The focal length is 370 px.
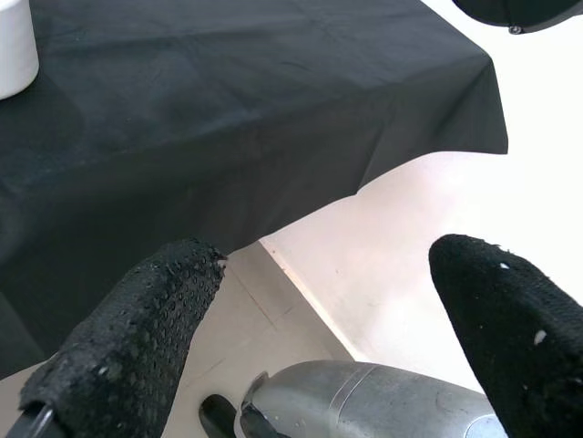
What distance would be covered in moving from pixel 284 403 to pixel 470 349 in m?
0.298

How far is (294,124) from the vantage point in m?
0.246

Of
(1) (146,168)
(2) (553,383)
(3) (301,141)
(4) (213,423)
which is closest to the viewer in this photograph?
(2) (553,383)

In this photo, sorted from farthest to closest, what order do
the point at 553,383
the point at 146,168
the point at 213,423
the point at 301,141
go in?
the point at 213,423 > the point at 301,141 > the point at 146,168 > the point at 553,383

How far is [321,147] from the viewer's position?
11.07 inches

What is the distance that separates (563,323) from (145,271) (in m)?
0.076

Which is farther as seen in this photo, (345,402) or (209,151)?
(345,402)

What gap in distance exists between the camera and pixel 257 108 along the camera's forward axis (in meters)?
0.232

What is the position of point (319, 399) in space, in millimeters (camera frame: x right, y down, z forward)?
(21, 150, 310)

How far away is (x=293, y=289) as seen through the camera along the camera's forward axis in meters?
0.930

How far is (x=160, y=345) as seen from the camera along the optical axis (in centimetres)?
6.6

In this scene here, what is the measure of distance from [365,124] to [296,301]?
0.700 metres

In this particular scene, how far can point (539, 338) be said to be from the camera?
0.207ft

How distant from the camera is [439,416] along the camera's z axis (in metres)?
0.242

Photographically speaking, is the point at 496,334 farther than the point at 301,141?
No

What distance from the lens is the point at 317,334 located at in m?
0.931

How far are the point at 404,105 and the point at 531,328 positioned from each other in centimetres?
30.4

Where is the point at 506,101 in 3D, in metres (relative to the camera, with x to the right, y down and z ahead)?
(0.255, -0.142, 0.441)

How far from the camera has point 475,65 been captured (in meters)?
0.397

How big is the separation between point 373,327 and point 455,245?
29.61 inches

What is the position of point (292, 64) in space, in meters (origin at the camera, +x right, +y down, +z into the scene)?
(-0.001, -0.117, 0.276)
